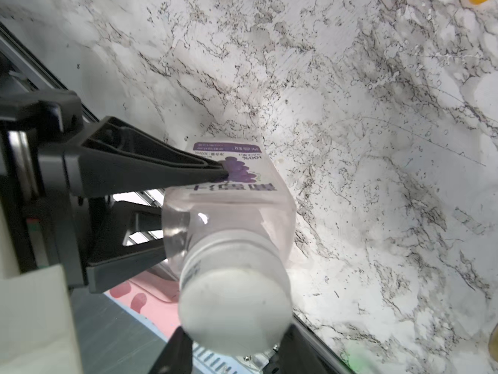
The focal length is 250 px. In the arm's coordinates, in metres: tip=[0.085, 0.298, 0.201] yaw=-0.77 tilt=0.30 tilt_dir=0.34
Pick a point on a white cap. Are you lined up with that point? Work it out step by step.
White cap: pixel (225, 325)
Where the gripper would land: (241, 343)
Gap right in the picture ≈ -0.007 m
Gap up in the picture ≈ 0.014 m
Picture right, in the arm's axes = (cos(yaw), sin(yaw)) = (cos(-0.77), sin(-0.77)) = (0.718, -0.696)
Picture up, in the arm's axes = (-sin(yaw), cos(yaw)) = (0.696, 0.718)
Move = gap right × picture right + gap up × picture up = -0.007 × (0.718, -0.696) + 0.014 × (0.696, 0.718) = (0.005, 0.015) m
Goal = tip + move = (0.085, 0.298) + (0.005, 0.015) = (0.090, 0.313) m
Distance to move = √(0.005² + 0.015²) = 0.016 m
Lined up (within 0.02 m)? 0.016 < 0.02, so yes
